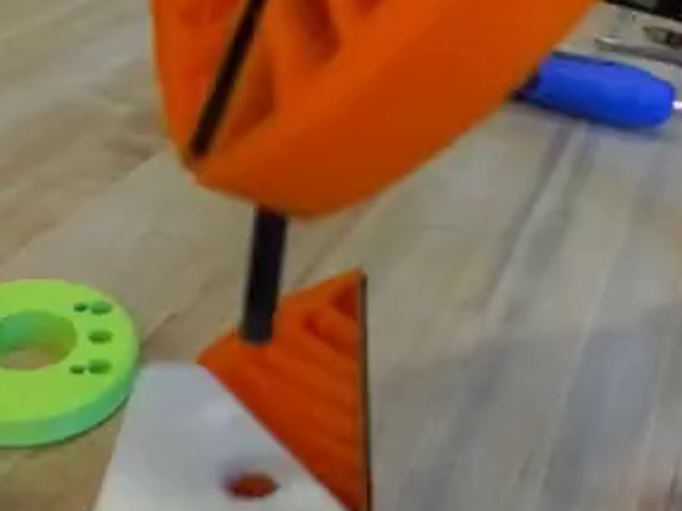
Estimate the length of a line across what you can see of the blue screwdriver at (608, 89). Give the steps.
Physical span ≈ 4.7 cm
Opposite edges: (601, 123), (615, 61)
Span in the image = sqrt((615 - 601)^2 + (123 - 61)^2) = 64 px
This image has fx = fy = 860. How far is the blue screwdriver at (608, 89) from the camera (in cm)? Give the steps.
Depth = focal length * physical span / span in the image = 860 * 4.7 / 64 = 63.2 cm
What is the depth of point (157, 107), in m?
0.589
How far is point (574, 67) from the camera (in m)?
0.646
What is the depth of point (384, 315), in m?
0.445
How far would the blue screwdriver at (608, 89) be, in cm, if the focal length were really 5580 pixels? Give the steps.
Depth = focal length * physical span / span in the image = 5580 * 4.7 / 64 = 409.8 cm
